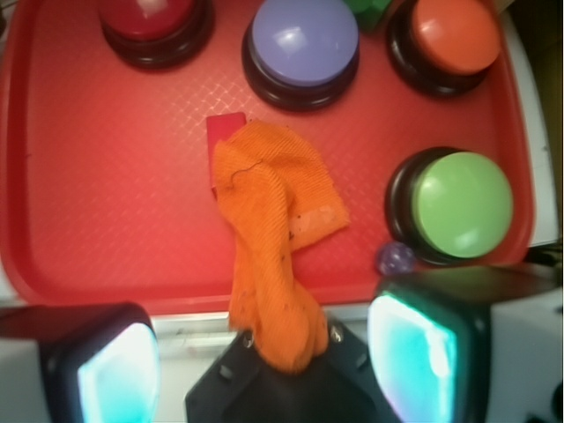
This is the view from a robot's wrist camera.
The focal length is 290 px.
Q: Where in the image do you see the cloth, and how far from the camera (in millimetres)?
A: column 269, row 219, 186 millimetres
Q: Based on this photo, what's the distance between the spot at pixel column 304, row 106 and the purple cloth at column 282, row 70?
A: No purple cloth in view, so I can't say.
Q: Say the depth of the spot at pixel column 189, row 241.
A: 224 millimetres
